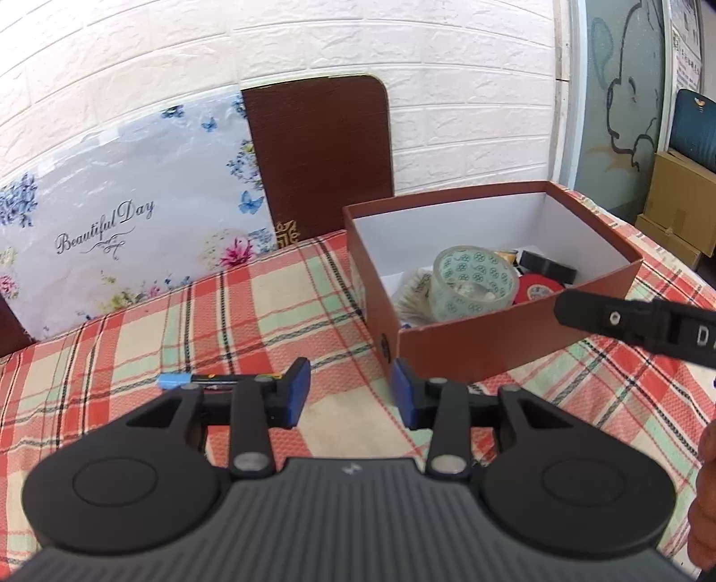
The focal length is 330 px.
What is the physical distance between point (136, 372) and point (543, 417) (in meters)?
0.383

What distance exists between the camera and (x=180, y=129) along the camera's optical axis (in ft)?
1.129

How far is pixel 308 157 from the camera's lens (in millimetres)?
436

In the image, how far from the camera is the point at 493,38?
443mm

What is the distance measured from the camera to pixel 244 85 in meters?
0.363

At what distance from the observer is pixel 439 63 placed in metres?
0.444

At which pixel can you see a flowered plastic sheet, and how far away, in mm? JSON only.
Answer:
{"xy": [125, 224], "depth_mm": 369}

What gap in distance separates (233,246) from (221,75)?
24.2cm

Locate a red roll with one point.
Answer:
[537,290]

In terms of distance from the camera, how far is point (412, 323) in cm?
32.8

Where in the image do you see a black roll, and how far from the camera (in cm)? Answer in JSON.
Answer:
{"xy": [548, 267], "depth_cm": 32.5}

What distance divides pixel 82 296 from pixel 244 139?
0.335 metres

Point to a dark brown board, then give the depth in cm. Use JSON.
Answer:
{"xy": [322, 157], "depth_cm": 44.4}

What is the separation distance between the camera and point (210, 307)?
0.388 metres

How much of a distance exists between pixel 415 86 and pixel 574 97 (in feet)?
1.471

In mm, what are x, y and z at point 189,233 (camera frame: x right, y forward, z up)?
(-218, 418, 75)

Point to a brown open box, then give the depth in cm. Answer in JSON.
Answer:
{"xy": [492, 345], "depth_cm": 24.1}

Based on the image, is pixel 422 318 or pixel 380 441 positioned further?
pixel 422 318

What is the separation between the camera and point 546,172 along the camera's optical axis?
682 mm

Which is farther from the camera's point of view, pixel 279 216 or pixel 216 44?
pixel 279 216

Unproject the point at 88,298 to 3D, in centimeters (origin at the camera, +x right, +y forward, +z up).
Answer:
(-39.1, 39.1, -1.5)

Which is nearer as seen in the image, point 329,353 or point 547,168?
point 329,353

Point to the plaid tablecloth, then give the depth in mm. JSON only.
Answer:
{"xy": [224, 323], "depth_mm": 367}
